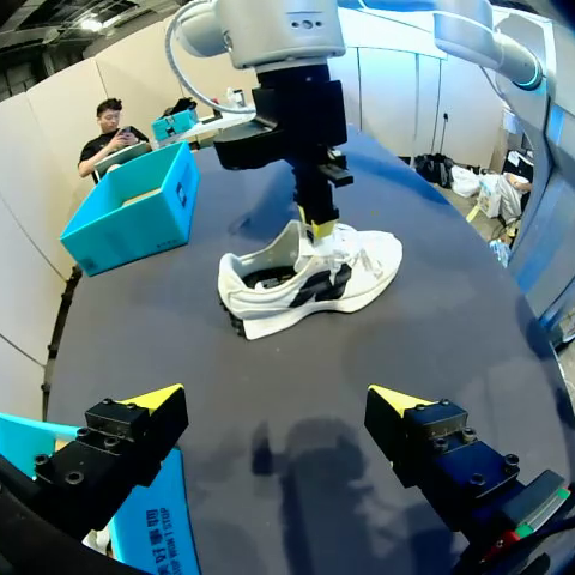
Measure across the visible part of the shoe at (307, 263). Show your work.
Physical size ≈ 12.9 cm
Edges: (296, 220), (321, 310)
Size in the image = √((321 − 296)² + (310 − 220)²) = 93 px
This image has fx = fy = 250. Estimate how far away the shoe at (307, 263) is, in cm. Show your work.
Distance = focal length × physical size ÷ size in the image = 250 × 12.9 ÷ 93 = 34.7 cm
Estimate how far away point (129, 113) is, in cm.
169.3
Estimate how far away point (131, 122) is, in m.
1.776
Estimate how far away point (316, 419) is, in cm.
28.2
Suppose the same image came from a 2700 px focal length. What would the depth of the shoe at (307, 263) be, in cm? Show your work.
Distance = focal length × physical size ÷ size in the image = 2700 × 12.9 ÷ 93 = 374.5 cm
